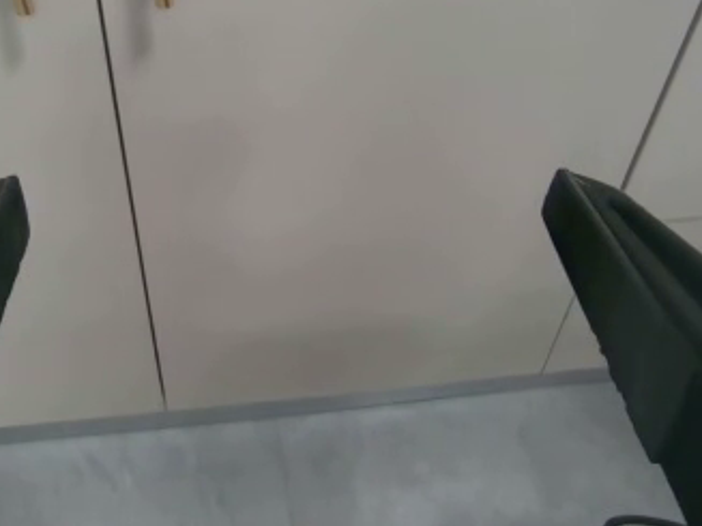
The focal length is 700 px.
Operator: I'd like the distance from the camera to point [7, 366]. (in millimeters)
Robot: about 575 mm
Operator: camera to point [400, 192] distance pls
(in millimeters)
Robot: about 540 mm
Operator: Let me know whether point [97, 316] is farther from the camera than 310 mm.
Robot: yes
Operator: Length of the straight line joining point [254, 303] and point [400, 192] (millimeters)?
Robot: about 157 mm
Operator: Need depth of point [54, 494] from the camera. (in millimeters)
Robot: about 723 mm
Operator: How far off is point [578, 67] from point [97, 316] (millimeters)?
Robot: about 404 mm
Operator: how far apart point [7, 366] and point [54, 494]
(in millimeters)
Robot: about 218 mm
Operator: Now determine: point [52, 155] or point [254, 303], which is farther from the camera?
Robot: point [254, 303]
